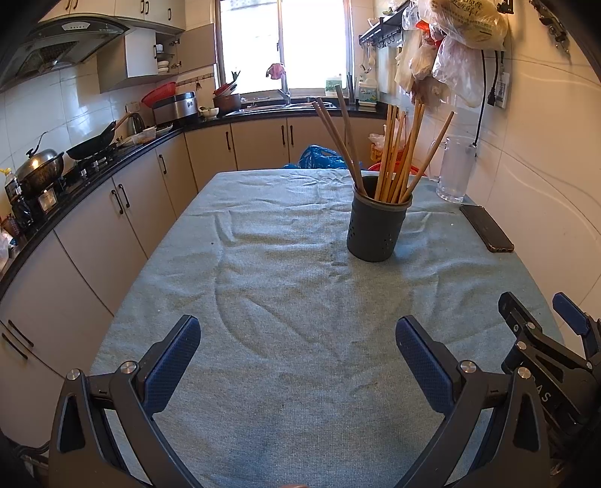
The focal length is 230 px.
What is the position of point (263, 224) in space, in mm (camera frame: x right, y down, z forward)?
(-62, -45, 404)

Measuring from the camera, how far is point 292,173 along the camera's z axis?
1.911ft

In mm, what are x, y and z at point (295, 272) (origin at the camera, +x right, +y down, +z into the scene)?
(-5, 30, 313)

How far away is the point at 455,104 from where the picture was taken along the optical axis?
588mm

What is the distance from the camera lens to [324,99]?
1.60m

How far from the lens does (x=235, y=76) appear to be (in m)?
1.36

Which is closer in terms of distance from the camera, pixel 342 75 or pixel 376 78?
pixel 376 78

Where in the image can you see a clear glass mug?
(456, 169)

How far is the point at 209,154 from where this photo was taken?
1419 mm

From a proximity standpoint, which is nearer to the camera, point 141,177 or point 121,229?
point 121,229

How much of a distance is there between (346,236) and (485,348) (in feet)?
0.90

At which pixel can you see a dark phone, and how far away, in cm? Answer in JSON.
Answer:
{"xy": [485, 232], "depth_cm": 35.9}

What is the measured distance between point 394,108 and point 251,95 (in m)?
1.87

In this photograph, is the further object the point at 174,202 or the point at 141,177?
the point at 174,202

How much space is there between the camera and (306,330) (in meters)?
0.24

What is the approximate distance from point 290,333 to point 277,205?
0.28m

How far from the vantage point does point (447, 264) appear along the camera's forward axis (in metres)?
0.31

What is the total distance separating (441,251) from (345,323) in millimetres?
222

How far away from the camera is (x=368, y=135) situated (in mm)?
1308

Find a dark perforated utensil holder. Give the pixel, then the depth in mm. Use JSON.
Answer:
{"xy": [376, 228], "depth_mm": 286}
